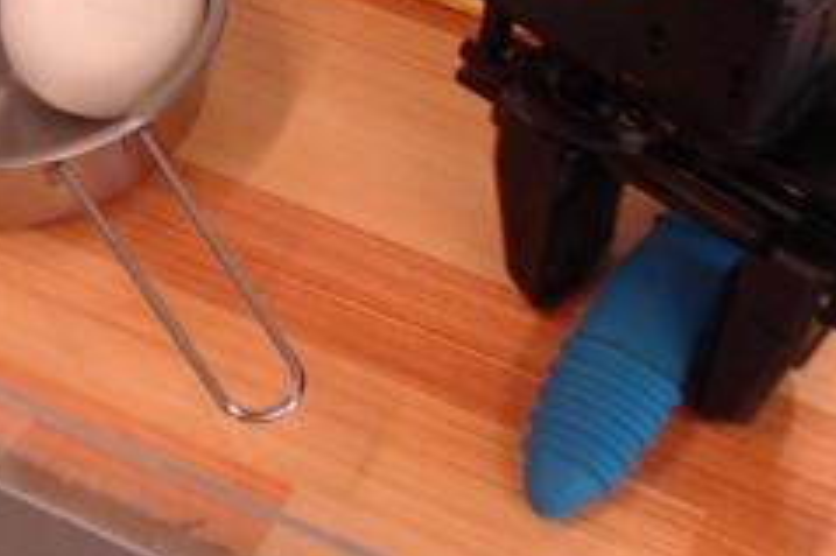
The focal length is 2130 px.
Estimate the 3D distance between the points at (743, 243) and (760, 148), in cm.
2.7
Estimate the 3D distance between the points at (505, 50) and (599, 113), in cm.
2.3
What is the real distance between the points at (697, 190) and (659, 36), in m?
0.037
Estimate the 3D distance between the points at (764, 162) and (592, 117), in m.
0.041
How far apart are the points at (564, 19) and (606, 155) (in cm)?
2.9
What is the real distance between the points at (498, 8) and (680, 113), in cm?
4.6
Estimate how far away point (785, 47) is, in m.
0.350
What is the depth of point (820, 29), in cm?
35.9
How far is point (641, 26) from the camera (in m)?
0.368
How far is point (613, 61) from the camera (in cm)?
38.2
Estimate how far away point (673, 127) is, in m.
0.371
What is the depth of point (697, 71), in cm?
36.4
